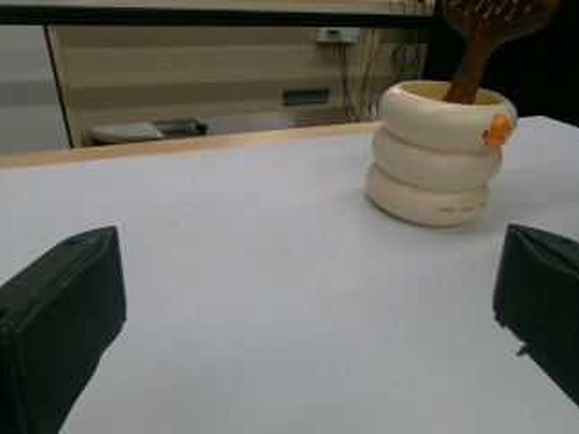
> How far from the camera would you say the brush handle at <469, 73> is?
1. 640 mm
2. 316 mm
2.
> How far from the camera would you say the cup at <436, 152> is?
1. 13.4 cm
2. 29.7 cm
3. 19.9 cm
2.
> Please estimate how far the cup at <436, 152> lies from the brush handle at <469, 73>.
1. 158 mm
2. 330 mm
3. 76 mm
3.
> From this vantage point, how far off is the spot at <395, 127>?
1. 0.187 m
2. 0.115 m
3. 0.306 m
3.
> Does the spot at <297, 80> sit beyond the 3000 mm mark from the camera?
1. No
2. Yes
1.
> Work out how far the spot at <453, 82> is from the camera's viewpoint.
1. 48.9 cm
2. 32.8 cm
2.
